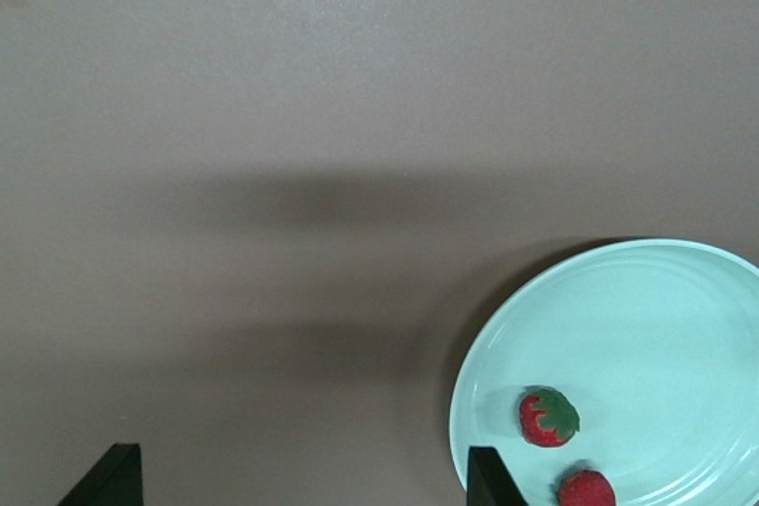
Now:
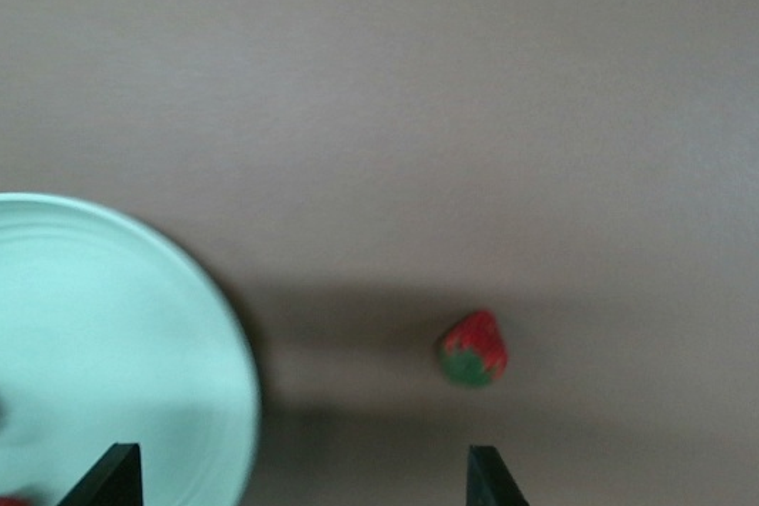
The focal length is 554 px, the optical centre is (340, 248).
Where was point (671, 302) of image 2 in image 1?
out of view
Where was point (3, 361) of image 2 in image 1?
[568, 370]
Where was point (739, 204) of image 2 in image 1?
out of view
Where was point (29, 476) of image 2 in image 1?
[581, 454]
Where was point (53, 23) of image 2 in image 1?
[618, 82]
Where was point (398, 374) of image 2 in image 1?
out of view
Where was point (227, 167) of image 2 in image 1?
out of view
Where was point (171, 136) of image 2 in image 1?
[715, 169]
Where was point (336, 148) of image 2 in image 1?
out of view
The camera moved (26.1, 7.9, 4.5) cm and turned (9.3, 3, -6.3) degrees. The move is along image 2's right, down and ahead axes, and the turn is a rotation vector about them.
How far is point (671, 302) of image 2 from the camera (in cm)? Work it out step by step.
In image 1: out of view, so can't triangulate
Estimated depth ≈ 27.6 cm
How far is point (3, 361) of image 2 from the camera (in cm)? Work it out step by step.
In image 1: (568, 370)
Lens distortion: small
Without the rotation = (568, 370) rotated by (-9.3, -3, 6.3) degrees = (526, 489)
Shift in x = 526 − 3 = 523 px
Pixels from centre = 526 − 340 = 186 px
Depth = (focal length × move right − pixels from centre × move ahead) ÷ shift = (554 × 26.1 − 186 × 4.5) ÷ 523 = (14459.4 − 837) ÷ 523 = 13622.4 ÷ 523 = 26.0 cm
